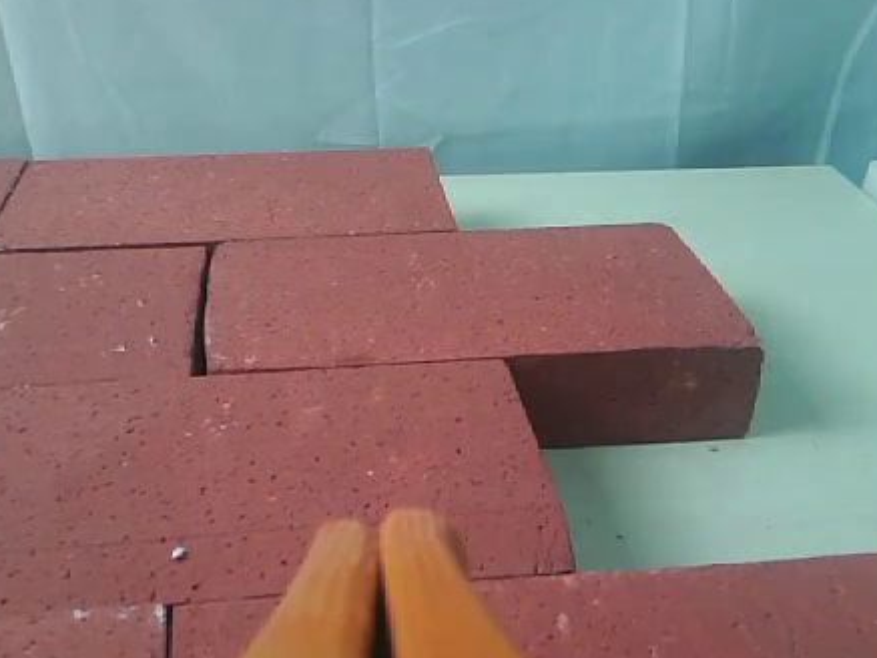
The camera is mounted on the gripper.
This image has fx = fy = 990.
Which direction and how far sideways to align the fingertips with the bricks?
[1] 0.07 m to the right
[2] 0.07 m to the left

2

